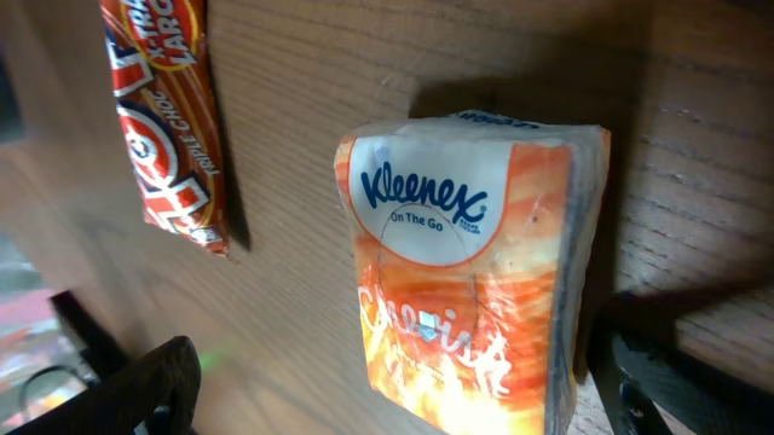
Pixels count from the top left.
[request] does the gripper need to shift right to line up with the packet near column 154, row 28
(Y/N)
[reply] N
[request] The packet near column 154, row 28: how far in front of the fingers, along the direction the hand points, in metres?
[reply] Roughly 0.073 metres
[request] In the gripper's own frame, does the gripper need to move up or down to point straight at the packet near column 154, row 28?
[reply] Up
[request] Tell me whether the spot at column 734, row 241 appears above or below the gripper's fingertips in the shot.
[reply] Above
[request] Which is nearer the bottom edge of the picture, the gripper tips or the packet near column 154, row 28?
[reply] The gripper tips
